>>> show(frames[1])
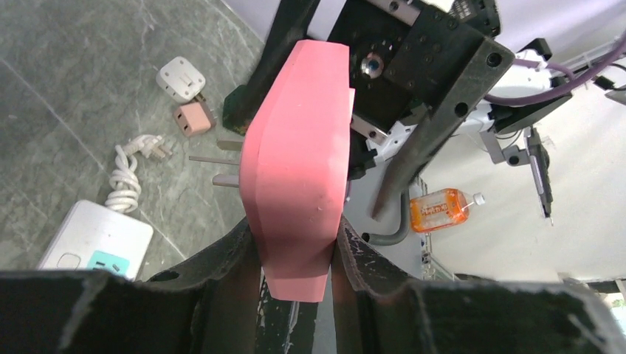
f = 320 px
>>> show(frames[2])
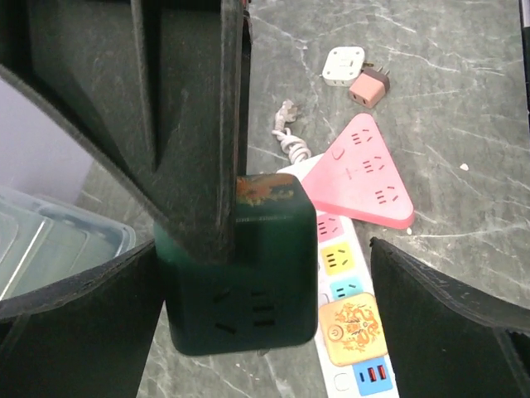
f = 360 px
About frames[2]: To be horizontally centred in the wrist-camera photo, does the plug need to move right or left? Left.
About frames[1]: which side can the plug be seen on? Left.
